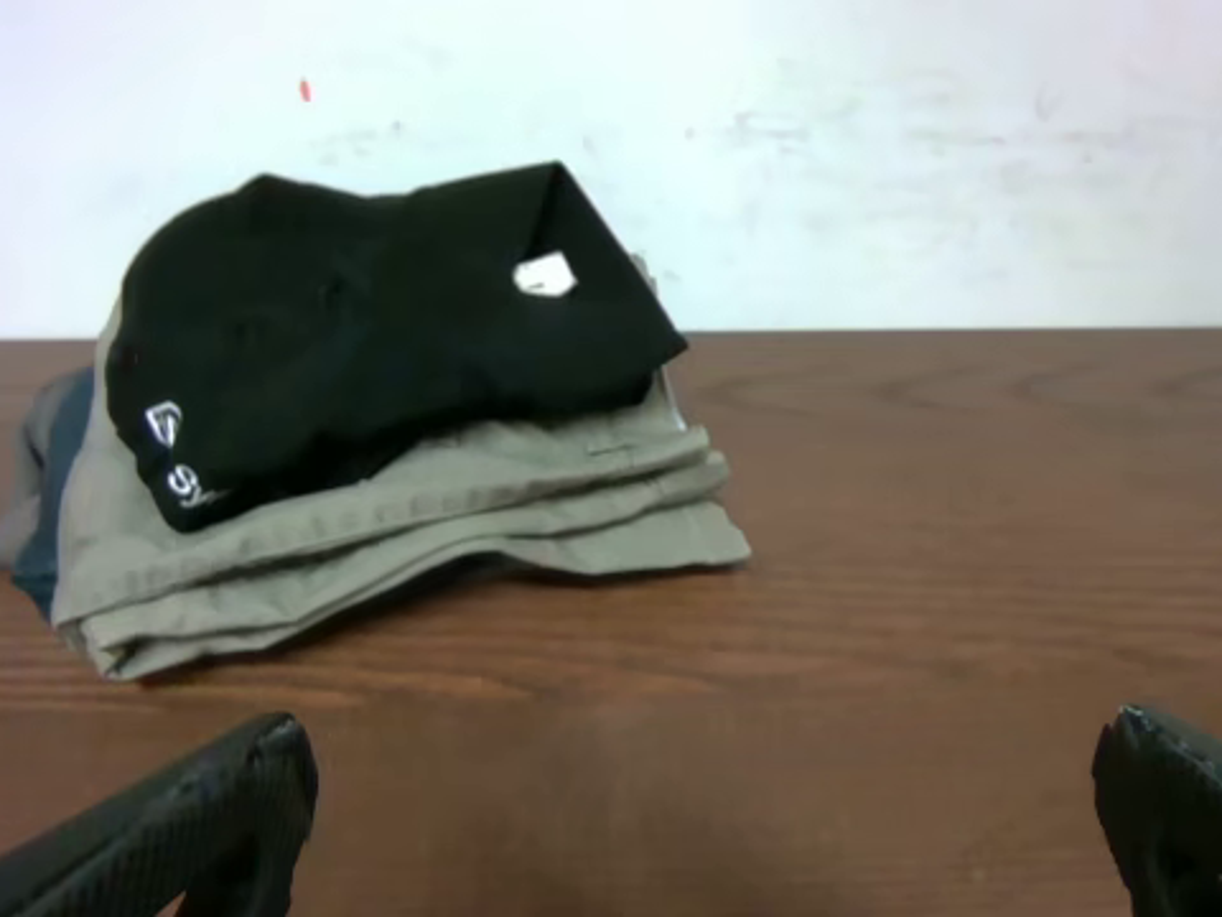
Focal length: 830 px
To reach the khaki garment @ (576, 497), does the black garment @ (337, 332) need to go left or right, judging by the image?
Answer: right
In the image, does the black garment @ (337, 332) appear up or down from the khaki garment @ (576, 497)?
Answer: up
